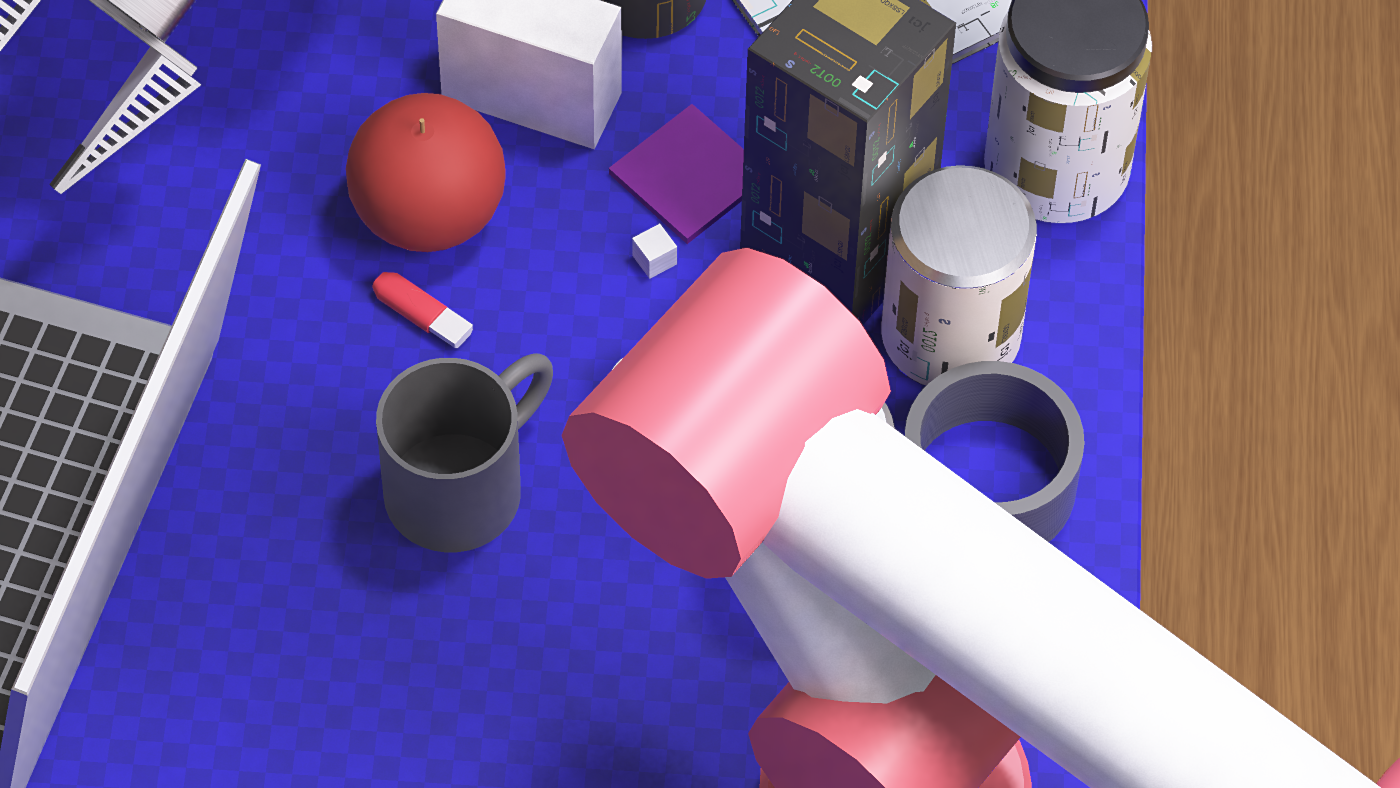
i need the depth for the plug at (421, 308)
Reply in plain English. Looks like 231 centimetres.
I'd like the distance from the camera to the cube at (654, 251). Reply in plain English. Its depth is about 232 centimetres.
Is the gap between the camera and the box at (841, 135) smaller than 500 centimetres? Yes.
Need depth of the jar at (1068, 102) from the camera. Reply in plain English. 225 centimetres, roughly.
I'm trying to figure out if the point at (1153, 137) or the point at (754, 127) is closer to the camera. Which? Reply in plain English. the point at (754, 127)
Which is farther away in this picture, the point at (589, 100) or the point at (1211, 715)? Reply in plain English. That's the point at (589, 100).
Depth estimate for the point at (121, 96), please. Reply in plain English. The camera is 227 centimetres from the point at (121, 96).
